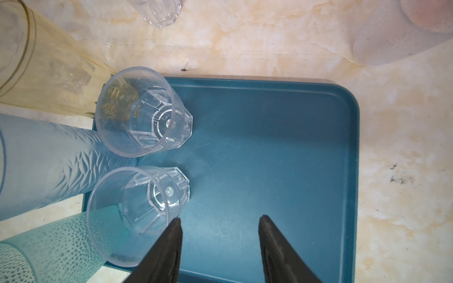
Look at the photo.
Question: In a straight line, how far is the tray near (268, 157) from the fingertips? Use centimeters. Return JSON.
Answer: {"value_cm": 14.7}

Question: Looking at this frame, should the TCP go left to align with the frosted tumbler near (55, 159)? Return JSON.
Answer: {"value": true}

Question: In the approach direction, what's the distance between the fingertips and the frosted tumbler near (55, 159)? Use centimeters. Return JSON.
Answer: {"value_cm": 5.4}

